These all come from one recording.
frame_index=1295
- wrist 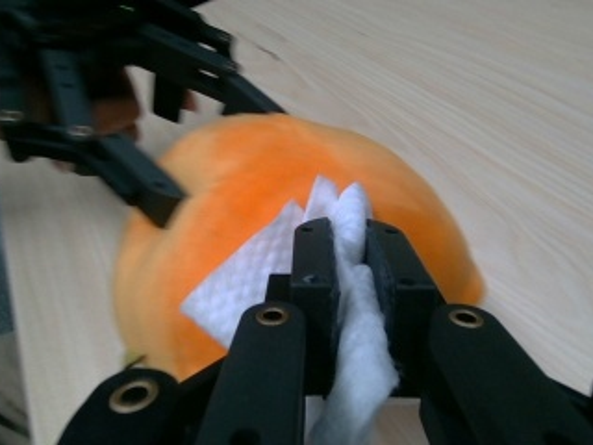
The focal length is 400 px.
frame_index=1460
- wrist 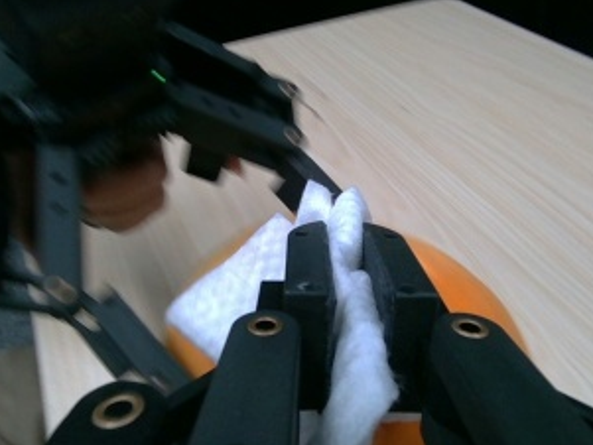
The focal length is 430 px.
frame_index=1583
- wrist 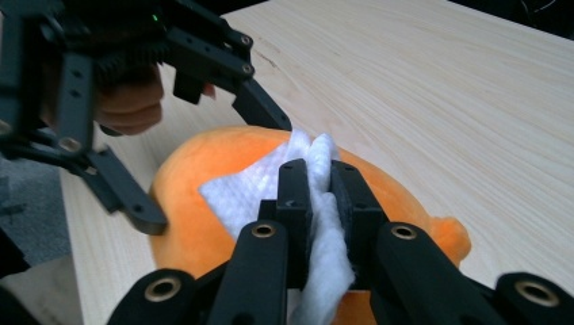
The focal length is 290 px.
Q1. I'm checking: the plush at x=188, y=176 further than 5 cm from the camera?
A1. yep

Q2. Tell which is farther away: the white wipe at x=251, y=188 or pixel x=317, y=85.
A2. pixel x=317, y=85

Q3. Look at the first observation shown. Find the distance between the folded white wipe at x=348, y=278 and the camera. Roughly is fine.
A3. about 9 cm

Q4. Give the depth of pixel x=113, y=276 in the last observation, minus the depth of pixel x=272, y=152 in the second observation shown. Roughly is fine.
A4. 4 cm

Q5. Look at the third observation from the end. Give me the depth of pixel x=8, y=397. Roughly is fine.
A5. about 29 cm

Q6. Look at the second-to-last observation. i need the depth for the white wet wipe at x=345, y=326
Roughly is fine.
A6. about 8 cm

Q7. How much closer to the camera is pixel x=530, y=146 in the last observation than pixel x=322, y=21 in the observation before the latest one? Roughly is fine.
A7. 37 cm

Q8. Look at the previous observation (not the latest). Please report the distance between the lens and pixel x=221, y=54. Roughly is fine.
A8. about 17 cm

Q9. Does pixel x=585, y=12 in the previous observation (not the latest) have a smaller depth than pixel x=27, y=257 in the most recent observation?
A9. nope

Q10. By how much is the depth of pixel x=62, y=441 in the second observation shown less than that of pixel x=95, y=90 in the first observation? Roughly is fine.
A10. 15 cm

